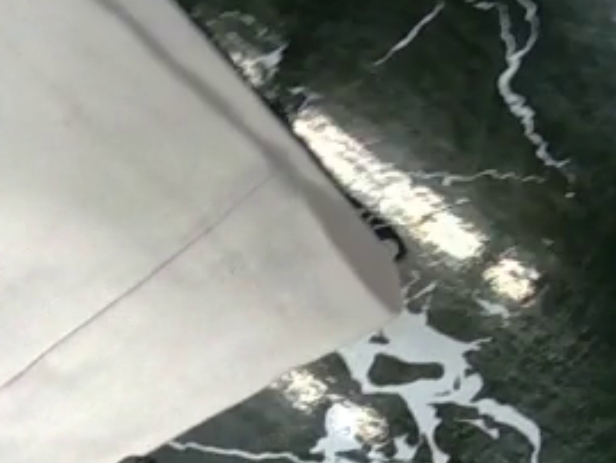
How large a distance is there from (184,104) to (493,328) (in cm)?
8.2

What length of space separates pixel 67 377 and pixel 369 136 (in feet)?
0.320

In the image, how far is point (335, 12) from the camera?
16.5cm

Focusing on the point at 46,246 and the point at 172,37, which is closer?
the point at 172,37

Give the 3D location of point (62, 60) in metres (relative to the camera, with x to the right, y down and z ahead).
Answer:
(-0.046, -0.031, 0.174)

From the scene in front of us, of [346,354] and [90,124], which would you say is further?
[346,354]

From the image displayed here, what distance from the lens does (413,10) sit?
0.163m

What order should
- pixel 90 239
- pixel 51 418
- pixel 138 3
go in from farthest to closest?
pixel 51 418 → pixel 90 239 → pixel 138 3

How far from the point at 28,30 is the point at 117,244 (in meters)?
0.047

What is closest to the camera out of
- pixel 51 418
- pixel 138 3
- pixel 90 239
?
pixel 138 3

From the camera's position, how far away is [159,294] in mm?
201

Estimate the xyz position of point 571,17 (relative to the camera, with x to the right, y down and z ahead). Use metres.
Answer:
(0.045, -0.036, 0.160)

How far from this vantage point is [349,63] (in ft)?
0.557

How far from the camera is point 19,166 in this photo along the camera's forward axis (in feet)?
0.615

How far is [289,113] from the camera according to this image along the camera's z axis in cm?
17.6

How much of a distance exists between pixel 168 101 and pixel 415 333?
0.243 feet

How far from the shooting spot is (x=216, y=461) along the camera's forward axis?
0.233 meters

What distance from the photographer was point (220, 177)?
18.4 cm

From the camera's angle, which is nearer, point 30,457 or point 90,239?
point 90,239

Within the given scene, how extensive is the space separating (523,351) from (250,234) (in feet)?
0.218

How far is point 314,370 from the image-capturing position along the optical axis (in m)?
0.211

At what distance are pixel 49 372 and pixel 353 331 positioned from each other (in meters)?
0.076

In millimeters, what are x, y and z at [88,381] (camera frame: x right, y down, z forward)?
(-54, 37, 217)
